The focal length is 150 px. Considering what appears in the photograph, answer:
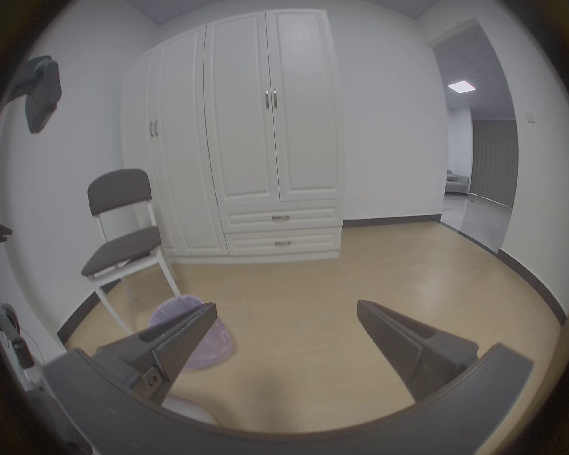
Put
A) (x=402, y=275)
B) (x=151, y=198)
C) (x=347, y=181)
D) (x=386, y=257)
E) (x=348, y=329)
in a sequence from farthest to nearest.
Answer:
(x=347, y=181) > (x=386, y=257) > (x=402, y=275) > (x=151, y=198) > (x=348, y=329)

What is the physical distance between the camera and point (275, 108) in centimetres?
71.7

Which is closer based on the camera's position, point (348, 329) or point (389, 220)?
point (348, 329)

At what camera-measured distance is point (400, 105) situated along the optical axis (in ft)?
3.47

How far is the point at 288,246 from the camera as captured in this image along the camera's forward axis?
104.2 cm

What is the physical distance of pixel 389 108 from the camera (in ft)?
3.56

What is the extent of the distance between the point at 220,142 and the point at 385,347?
3.312 ft

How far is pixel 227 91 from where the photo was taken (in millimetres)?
666

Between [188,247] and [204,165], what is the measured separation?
0.63 meters

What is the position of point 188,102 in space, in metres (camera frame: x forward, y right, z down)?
(0.675, -0.579, -0.761)

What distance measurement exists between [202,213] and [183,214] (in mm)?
155

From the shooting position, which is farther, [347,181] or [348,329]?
[347,181]

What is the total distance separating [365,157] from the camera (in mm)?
1292

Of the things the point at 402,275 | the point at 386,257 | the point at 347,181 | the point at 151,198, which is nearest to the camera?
the point at 151,198

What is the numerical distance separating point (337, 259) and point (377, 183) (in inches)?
36.56

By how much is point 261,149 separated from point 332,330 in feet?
3.21

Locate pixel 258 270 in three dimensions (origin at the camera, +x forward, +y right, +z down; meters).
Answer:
(1.036, -0.179, 0.295)

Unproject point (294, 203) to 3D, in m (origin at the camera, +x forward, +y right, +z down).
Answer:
(0.925, 0.061, -0.145)

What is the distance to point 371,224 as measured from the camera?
61.14 inches

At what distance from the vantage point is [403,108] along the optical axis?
1.06 m

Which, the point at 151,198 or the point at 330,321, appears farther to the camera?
the point at 151,198

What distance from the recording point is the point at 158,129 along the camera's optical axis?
2.376ft

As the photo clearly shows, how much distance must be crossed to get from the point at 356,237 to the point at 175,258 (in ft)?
5.33
